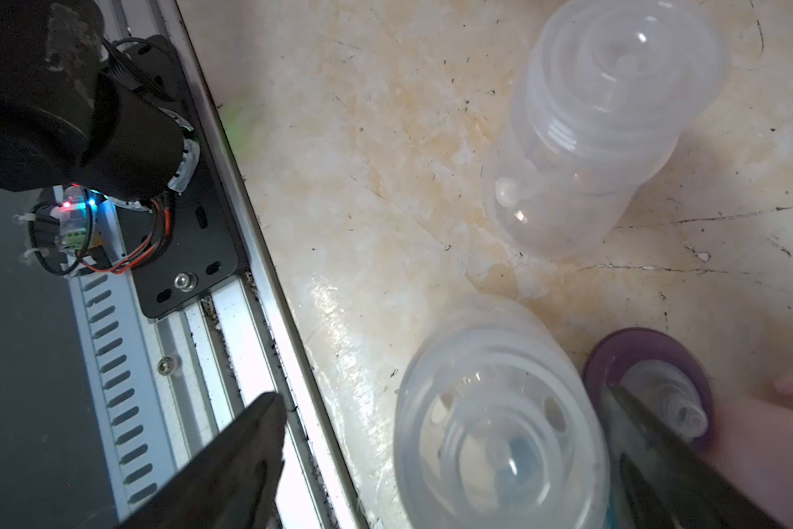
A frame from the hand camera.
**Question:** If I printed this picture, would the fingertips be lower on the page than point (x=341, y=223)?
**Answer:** yes

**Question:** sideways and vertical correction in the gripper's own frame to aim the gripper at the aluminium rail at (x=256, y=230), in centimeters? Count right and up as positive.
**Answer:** (-12.8, -3.6)

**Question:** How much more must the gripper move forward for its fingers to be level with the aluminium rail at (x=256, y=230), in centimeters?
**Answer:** 15.9

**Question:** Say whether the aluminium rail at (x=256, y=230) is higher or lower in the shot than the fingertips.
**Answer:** higher

